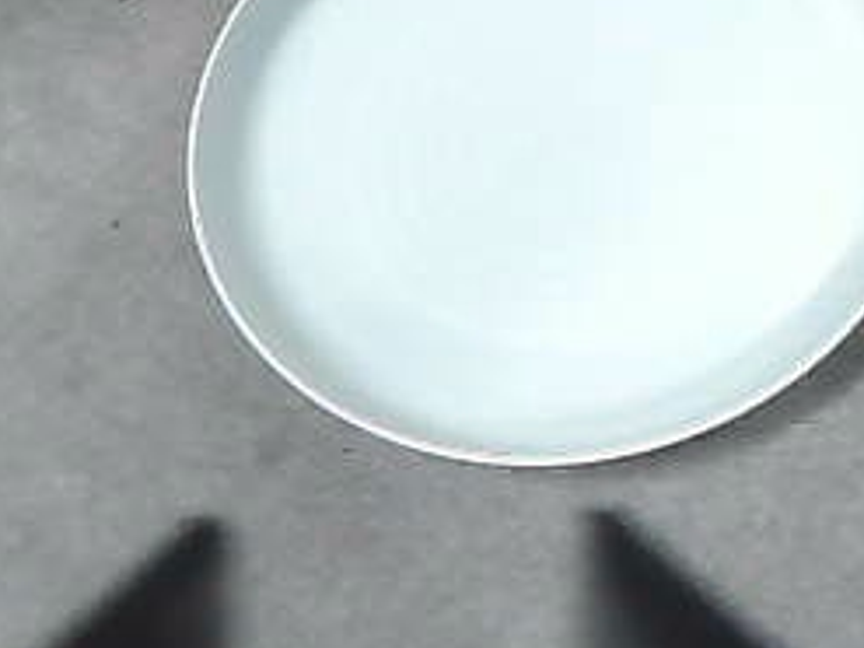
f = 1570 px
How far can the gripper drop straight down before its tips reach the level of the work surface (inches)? About 9.0 inches.
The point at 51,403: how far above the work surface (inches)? About 0.0 inches.
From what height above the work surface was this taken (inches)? About 13.7 inches.
